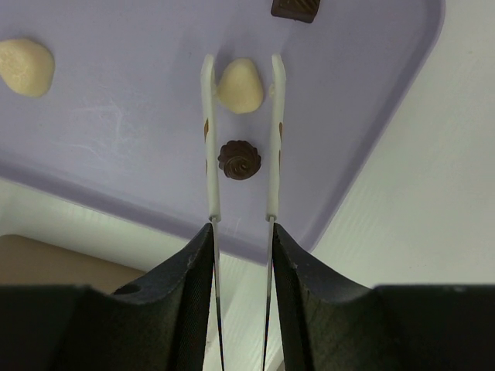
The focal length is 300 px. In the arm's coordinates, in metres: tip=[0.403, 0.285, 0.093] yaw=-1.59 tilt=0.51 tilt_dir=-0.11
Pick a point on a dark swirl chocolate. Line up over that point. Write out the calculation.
Dark swirl chocolate: at (239, 159)
Spot straight below the gripper: (237, 181)
Gap right in the picture ≈ 0.002 m
Gap up in the picture ≈ 0.017 m
Picture right, in the arm's axes = (cos(yaw), sin(yaw)) = (cos(-1.59), sin(-1.59)) = (-0.019, -1.000)
Picture up, in the arm's axes = (-sin(yaw), cos(yaw)) = (1.000, -0.019)
Move = gap right × picture right + gap up × picture up = 0.002 × (-0.019, -1.000) + 0.017 × (1.000, -0.019) = (0.017, -0.002) m
Target = tip + move = (0.403, 0.285) + (0.017, -0.002) = (0.420, 0.283) m
Distance to move = √(0.017² + (-0.002)²) = 0.017 m
Lined up to begin with (within 0.02 m)? 0.017 < 0.02, so yes
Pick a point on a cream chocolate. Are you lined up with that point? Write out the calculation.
Cream chocolate: at (238, 85)
Spot straight below the gripper: (237, 181)
Gap right in the picture ≈ 0.001 m
Gap up in the picture ≈ 0.065 m
Picture right, in the arm's axes = (cos(yaw), sin(yaw)) = (cos(-1.59), sin(-1.59)) = (-0.019, -1.000)
Picture up, in the arm's axes = (-sin(yaw), cos(yaw)) = (1.000, -0.019)
Move = gap right × picture right + gap up × picture up = 0.001 × (-0.019, -1.000) + 0.065 × (1.000, -0.019) = (0.065, -0.002) m
Target = tip + move = (0.403, 0.285) + (0.065, -0.002) = (0.468, 0.283) m
Distance to move = √(0.065² + (-0.002)²) = 0.065 m
Lined up (within 0.02 m)? 0.065 ≥ 0.02, so no
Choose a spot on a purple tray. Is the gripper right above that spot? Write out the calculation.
Purple tray: at (371, 93)
Spot straight below the gripper: (237, 181)
Gap right in the picture ≈ 0.092 m
Gap up in the picture ≈ 0.059 m
Picture right, in the arm's axes = (cos(yaw), sin(yaw)) = (cos(-1.59), sin(-1.59)) = (-0.019, -1.000)
Picture up, in the arm's axes = (-sin(yaw), cos(yaw)) = (1.000, -0.019)
Move = gap right × picture right + gap up × picture up = 0.092 × (-0.019, -1.000) + 0.059 × (1.000, -0.019) = (0.057, -0.093) m
Target = tip + move = (0.403, 0.285) + (0.057, -0.093) = (0.460, 0.192) m
Distance to move = √(0.057² + (-0.093)²) = 0.109 m
Lined up (within 0.02 m)? 0.109 ≥ 0.02, so no
